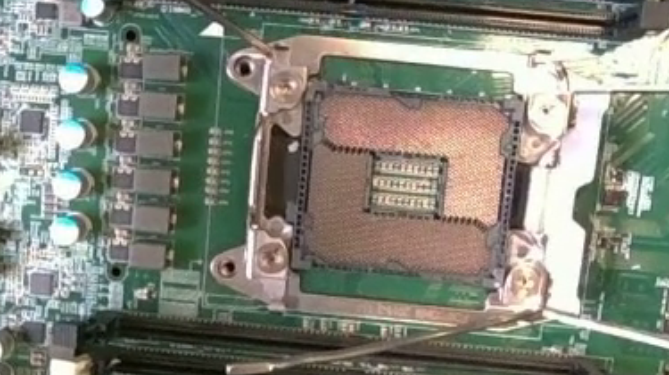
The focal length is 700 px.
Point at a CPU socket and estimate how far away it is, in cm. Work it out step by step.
Position in the image: (382, 188)
Edges: (253, 170), (573, 195)
Span in pixels = √((573 - 253)² + (195 - 170)²) = 321 px
Physical span ≈ 8.6 cm
Distance from the camera = focal length · physical span / span in pixels = 700 · 8.6 / 321 = 18.8 cm
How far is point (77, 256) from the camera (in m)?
0.203
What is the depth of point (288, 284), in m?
0.199
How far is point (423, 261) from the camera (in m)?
0.197
